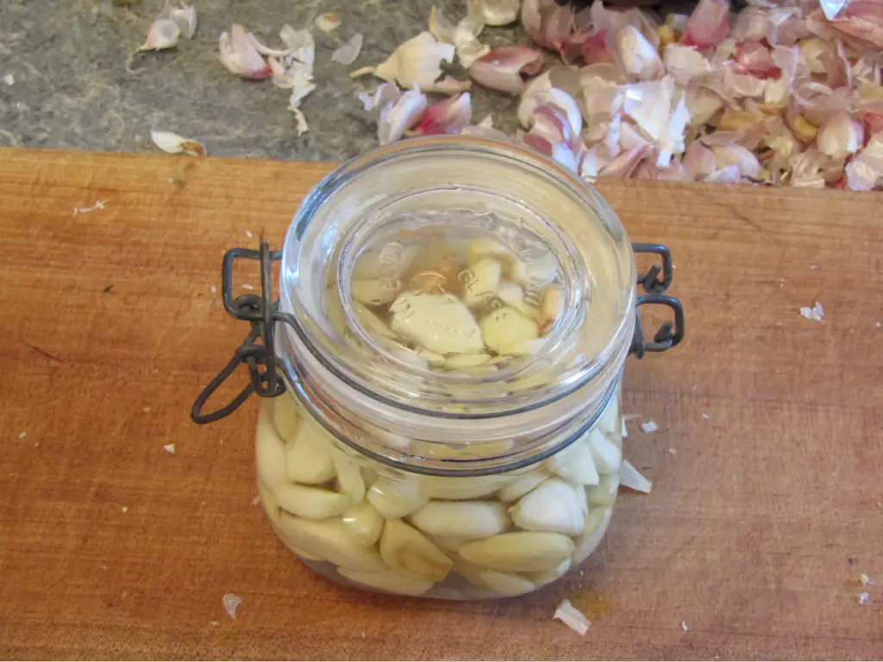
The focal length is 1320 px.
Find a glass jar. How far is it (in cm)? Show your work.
Location: (445, 370)
Edges: (413, 592), (477, 140)
Size in pixels = √((477 − 413)² + (592 − 140)²) = 457 px
Physical size ≈ 12.4 cm
Distance = focal length × physical size ÷ size in pixels = 1320 × 12.4 ÷ 457 = 35.8 cm
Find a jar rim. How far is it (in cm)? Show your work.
Location: (375, 374)
Edges: (283, 292), (635, 277)
Size in pixels = √((635 − 283)² + (292 − 277)²) = 352 px
Physical size ≈ 9.3 cm
Distance = focal length × physical size ÷ size in pixels = 1320 × 9.3 ÷ 352 = 34.9 cm
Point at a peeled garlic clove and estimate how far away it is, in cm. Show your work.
Location: (519, 551)
Edges: (460, 553), (573, 549)
Size in pixels = √((573 − 460)² + (553 − 549)²) = 113 px
Physical size ≈ 3.1 cm
Distance = focal length × physical size ÷ size in pixels = 1320 × 3.1 ÷ 113 = 36.2 cm
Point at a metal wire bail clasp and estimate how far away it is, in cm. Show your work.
Location: (253, 341)
Edges: (234, 410), (262, 241)
Size in pixels = √((262 − 234)² + (410 − 241)²) = 171 px
Physical size ≈ 4.5 cm
Distance = focal length × physical size ÷ size in pixels = 1320 × 4.5 ÷ 171 = 34.7 cm
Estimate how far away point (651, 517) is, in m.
0.416
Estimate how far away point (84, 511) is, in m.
0.407
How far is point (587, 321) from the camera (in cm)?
35.2
